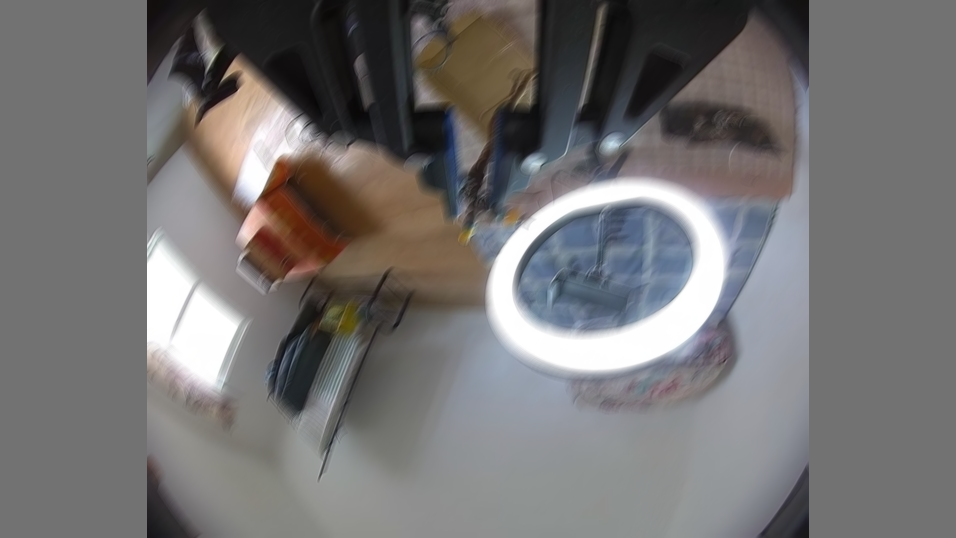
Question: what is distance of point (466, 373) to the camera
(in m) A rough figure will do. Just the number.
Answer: 1.7

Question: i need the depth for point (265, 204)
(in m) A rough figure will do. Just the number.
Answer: 1.1

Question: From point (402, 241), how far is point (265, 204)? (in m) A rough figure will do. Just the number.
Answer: 0.9

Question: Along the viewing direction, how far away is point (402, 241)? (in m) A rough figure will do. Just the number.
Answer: 1.5

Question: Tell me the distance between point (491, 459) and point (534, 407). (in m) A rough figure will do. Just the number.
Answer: 0.4

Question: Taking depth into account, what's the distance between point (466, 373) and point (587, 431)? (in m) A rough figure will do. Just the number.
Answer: 0.9

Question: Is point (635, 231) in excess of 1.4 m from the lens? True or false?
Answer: false

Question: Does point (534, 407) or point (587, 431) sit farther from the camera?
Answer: point (534, 407)

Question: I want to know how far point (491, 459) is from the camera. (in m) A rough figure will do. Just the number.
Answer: 1.2

